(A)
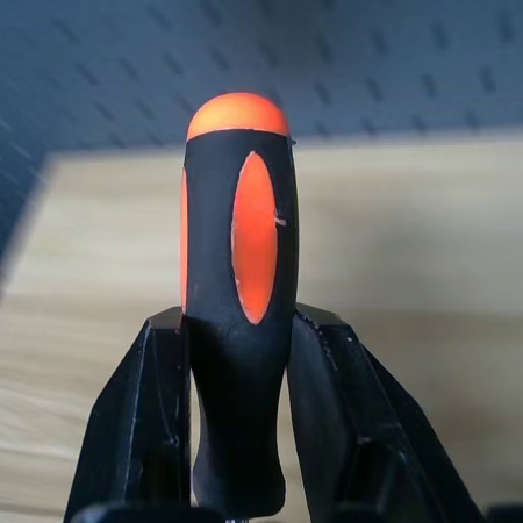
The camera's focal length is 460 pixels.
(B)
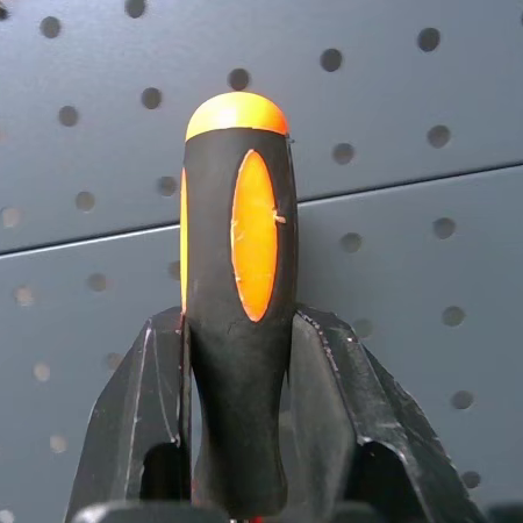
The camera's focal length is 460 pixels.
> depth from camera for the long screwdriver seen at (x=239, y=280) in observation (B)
86 mm.
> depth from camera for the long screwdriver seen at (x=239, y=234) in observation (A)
89 mm.
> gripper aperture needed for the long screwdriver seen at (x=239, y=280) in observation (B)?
22 mm.
